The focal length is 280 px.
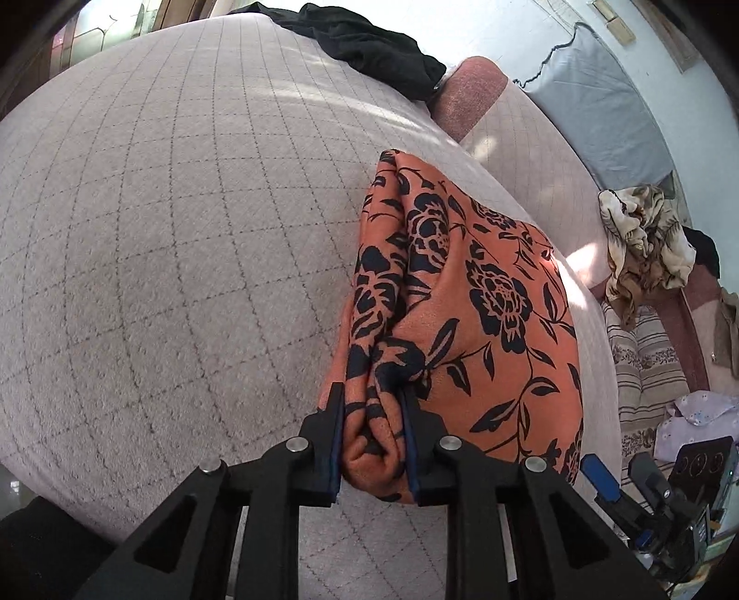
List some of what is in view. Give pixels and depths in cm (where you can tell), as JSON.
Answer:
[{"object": "crumpled black cloth", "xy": [370, 46]}, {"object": "pale grey quilted bed cover", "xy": [185, 231], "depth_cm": 12.6}]

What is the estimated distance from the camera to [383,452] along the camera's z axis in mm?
89

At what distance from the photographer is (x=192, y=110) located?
15.8cm

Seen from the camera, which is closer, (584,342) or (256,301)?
(256,301)

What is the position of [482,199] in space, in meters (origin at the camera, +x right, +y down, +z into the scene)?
(0.175, -0.180, 0.386)

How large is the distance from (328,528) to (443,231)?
0.17 metres

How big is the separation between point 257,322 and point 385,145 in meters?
0.26

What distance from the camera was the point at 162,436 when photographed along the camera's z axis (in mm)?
89

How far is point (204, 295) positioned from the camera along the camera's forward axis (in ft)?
0.40

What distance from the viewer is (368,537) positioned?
11.9 centimetres

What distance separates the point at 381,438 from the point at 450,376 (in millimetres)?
51

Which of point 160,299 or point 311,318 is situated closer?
point 160,299

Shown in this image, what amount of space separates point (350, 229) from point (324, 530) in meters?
0.19

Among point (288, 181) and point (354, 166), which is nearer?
point (288, 181)

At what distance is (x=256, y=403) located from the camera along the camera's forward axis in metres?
0.12

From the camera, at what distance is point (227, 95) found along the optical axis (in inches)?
7.34

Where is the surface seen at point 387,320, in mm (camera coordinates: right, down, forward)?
(8, 1, 125)

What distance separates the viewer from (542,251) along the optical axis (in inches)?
9.44
